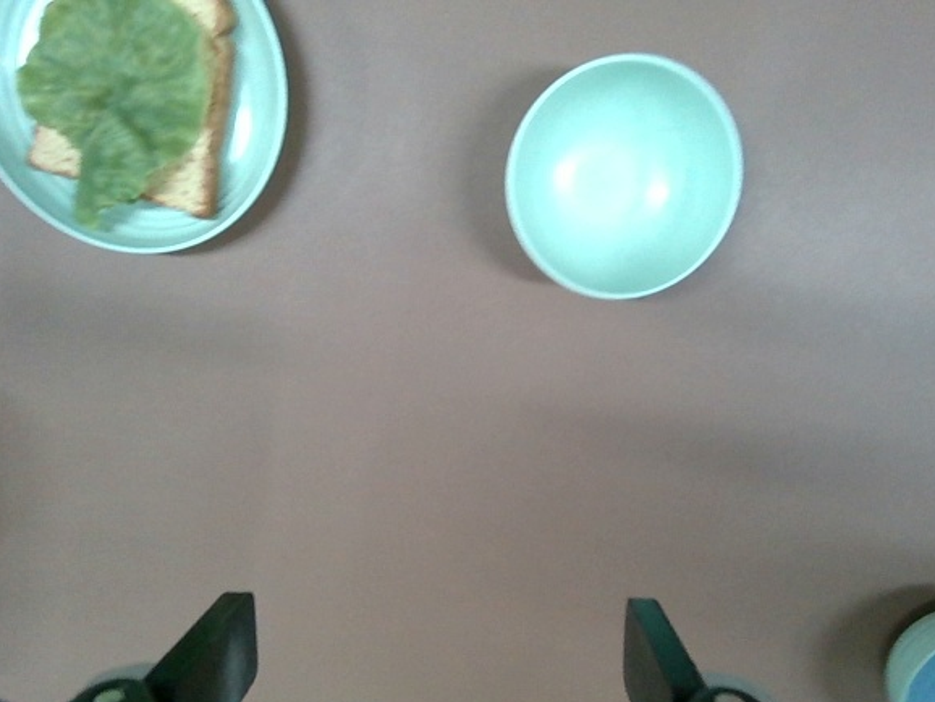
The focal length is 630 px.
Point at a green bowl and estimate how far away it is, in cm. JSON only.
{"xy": [625, 157], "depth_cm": 40.1}
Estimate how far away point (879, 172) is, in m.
0.410
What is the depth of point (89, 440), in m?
0.470
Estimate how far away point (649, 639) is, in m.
0.128
